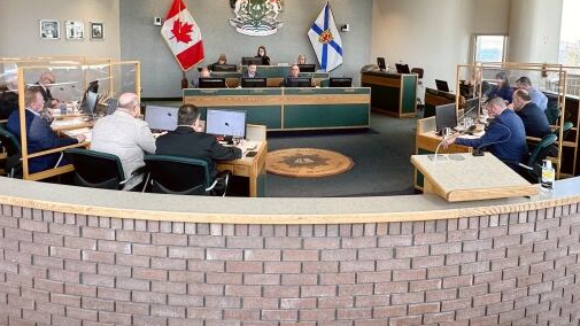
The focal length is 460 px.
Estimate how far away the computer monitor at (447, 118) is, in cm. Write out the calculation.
Edge pixels: (445, 104), (445, 133)
Real size ≈ 36.6 cm
Size in pixels = 133 - 104 = 29 px
Depth = focal length · real size / size in pixels = 460 · 36.6 / 29 = 580.6 cm
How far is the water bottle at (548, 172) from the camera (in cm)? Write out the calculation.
Edge pixels: (547, 158), (547, 189)
Real size ≈ 18.1 cm
Size in pixels = 189 - 158 = 31 px
Depth = focal length · real size / size in pixels = 460 · 18.1 / 31 = 268.6 cm
